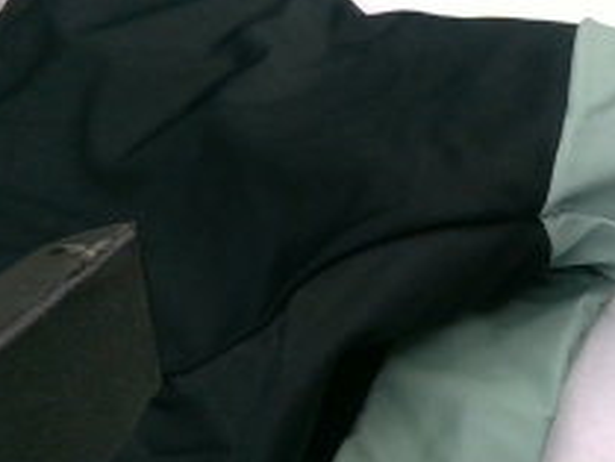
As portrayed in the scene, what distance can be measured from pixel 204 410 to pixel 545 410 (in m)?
0.09

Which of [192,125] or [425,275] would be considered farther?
[192,125]

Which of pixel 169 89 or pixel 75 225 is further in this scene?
pixel 169 89

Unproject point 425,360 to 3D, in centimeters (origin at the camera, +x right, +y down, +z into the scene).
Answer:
(3.2, 3.6, 17.1)

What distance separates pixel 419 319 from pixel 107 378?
0.09 meters

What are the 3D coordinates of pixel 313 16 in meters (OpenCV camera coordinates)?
(0.004, -0.095, 0.291)

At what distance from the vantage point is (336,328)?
151 mm

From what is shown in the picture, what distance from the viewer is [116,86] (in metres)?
0.27

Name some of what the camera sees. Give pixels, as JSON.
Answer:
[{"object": "garment", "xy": [248, 198]}]

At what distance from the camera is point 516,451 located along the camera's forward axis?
5.76 inches

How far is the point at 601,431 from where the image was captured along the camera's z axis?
0.488 ft

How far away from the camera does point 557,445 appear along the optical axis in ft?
0.49

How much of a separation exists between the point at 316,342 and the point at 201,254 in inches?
2.74

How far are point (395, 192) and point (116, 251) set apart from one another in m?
0.10

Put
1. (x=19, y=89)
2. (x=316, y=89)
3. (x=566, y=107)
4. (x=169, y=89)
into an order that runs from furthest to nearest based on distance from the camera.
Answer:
(x=19, y=89)
(x=169, y=89)
(x=316, y=89)
(x=566, y=107)

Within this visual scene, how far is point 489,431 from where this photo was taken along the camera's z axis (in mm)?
151

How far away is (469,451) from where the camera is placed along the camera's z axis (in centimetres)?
14.9

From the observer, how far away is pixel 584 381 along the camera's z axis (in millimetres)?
161
